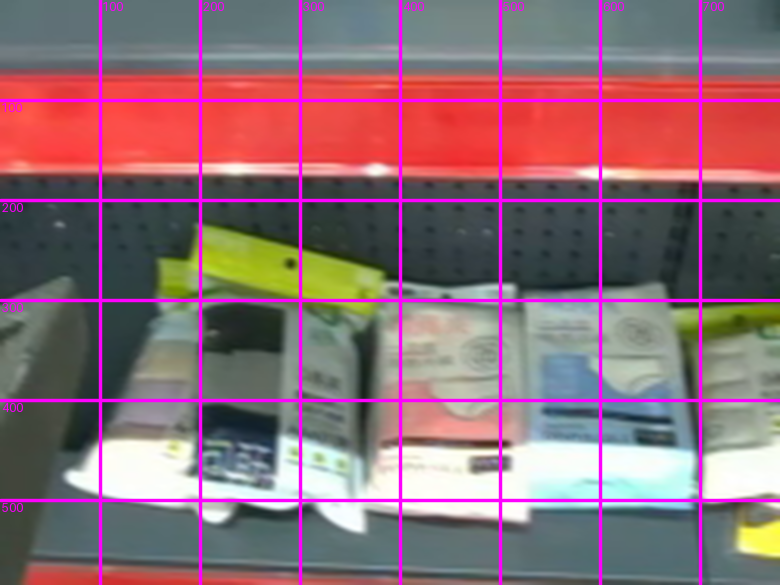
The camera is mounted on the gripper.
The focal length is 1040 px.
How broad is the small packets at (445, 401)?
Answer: 11.1 cm.
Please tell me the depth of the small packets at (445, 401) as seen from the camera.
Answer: 78.1 cm.
